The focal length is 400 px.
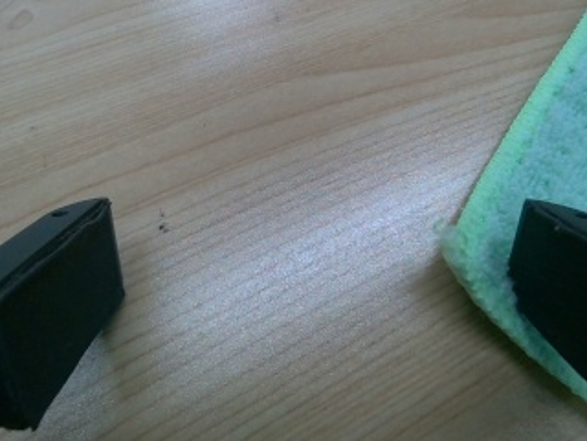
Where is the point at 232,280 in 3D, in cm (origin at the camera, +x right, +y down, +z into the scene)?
(-1.5, 1.4, 9.7)

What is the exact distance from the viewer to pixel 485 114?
119 mm

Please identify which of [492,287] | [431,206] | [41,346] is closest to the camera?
[41,346]

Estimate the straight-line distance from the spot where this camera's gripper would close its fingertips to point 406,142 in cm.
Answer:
3.4

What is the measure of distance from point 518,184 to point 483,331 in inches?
1.43

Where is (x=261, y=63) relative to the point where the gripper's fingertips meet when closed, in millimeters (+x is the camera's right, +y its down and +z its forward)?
(-18, -51, 12)

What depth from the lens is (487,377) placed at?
0.294 ft

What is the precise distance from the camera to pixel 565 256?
73 millimetres

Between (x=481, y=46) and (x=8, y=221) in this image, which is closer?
(x=8, y=221)

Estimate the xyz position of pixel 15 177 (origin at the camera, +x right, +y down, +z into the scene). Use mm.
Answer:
(-75, -12, 106)

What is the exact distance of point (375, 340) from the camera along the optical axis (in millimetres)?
92

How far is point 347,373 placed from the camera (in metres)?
0.09

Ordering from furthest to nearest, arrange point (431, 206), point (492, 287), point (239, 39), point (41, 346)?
point (239, 39), point (431, 206), point (492, 287), point (41, 346)

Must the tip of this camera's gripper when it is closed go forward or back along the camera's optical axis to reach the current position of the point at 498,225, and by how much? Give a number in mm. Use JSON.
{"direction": "back", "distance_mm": 20}

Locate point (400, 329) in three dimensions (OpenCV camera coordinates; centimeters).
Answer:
(2.5, 2.6, 9.3)

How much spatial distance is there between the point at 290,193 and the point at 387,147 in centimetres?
3.1

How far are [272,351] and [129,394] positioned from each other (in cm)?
3.2

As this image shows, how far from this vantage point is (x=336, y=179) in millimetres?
108

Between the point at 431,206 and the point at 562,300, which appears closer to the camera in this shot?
the point at 562,300

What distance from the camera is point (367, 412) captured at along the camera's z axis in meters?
0.09

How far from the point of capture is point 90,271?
0.07m

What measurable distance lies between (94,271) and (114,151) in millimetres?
47

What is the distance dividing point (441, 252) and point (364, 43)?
0.238ft

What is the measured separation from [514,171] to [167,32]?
4.36 inches

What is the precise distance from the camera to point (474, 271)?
3.43 inches

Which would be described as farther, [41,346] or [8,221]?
[8,221]

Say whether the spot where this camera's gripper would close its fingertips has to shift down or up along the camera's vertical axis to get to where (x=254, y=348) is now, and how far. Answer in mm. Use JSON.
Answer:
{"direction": "down", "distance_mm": 27}
